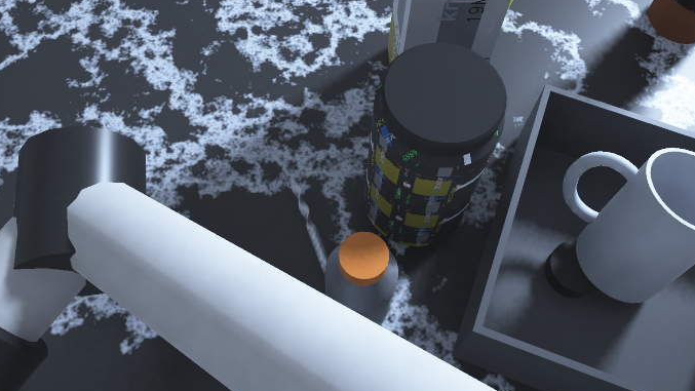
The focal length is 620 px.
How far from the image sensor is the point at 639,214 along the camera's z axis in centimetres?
39.3

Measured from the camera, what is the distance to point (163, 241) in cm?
29.6

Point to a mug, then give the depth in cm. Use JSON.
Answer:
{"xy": [645, 228], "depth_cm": 39.2}

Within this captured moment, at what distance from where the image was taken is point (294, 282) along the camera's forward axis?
0.886 feet

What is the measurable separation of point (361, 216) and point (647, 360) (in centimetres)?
23.6

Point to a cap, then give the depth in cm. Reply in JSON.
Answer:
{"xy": [567, 272], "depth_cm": 45.8}

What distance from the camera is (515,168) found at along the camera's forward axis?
1.515 ft

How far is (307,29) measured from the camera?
1.888ft

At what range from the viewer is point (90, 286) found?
37.4cm

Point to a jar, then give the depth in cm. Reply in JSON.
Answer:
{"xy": [431, 141], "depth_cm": 34.9}

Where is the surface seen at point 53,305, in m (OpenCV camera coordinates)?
(-0.160, 0.060, 0.349)

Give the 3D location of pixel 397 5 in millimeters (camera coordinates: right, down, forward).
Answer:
(40, -150, 489)

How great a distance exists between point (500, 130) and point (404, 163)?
0.062 meters

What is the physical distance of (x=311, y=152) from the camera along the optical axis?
51.9 cm

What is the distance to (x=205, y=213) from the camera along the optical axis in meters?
0.493
